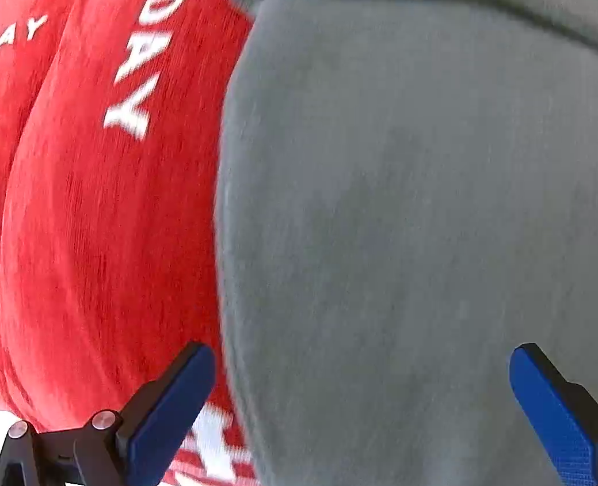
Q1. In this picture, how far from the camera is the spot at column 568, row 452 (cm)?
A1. Depth: 5.5 cm.

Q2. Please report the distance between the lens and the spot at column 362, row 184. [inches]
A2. I'd say 5.8 in.

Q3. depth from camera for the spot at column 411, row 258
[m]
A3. Somewhere near 0.144 m.

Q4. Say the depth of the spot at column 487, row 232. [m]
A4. It's roughly 0.136 m from the lens.

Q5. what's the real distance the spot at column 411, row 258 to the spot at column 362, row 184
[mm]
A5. Straight line: 38 mm.

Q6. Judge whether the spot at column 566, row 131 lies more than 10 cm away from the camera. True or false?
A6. True.

